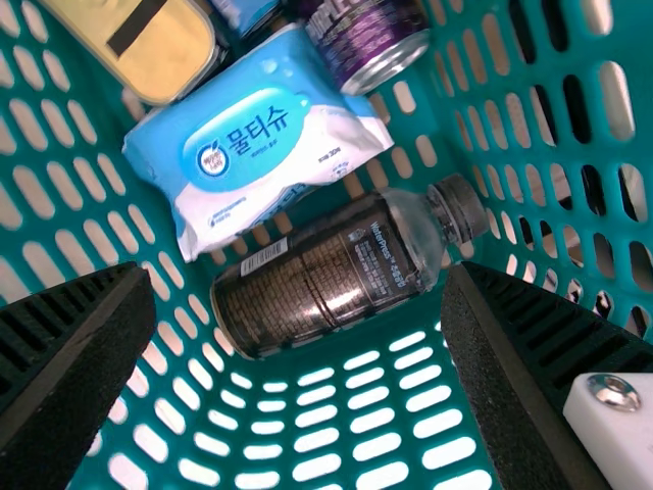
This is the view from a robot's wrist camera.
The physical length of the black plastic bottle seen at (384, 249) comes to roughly 16.2 cm.
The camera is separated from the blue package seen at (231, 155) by 22.6 cm.
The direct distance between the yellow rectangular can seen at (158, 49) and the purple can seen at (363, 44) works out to 10.8 cm.
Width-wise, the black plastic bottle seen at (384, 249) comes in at 6.2 cm.
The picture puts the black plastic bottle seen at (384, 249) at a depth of 21.2 cm.
